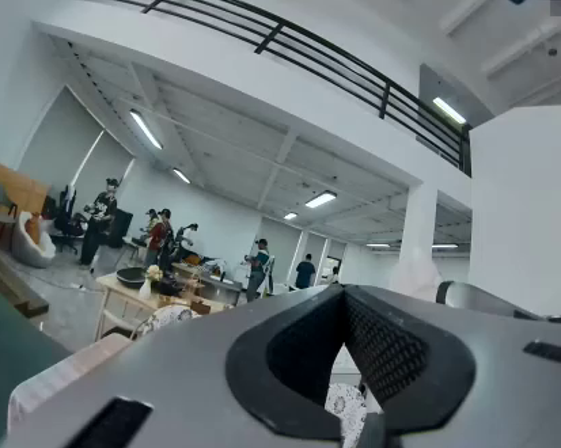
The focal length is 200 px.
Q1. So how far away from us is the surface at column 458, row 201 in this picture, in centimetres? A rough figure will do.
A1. 177

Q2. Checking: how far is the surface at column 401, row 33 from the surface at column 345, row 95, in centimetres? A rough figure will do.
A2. 181

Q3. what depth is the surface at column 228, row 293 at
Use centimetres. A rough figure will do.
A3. 377

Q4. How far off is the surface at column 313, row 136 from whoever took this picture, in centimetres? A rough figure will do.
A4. 168

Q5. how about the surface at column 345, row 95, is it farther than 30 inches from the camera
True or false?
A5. true

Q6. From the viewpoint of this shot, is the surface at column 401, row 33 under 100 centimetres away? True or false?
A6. false

